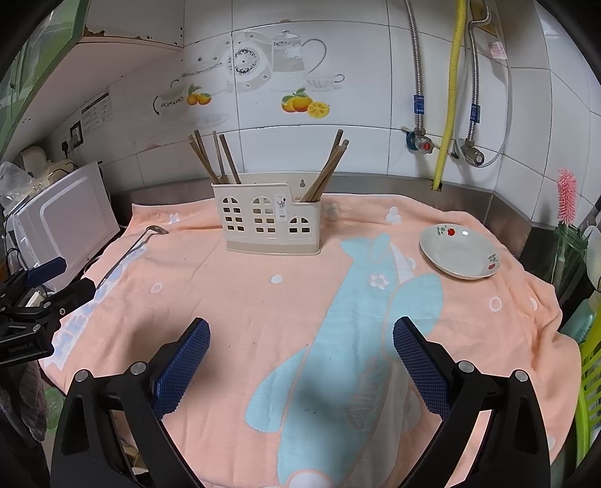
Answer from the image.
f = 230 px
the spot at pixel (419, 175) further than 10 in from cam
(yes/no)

Yes.

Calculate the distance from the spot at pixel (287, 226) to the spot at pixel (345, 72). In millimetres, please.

342

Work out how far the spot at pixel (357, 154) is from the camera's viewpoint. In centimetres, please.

46.0

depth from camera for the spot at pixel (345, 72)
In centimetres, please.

35.3

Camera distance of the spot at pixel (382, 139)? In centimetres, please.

43.1

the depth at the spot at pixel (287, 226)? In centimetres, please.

40.6

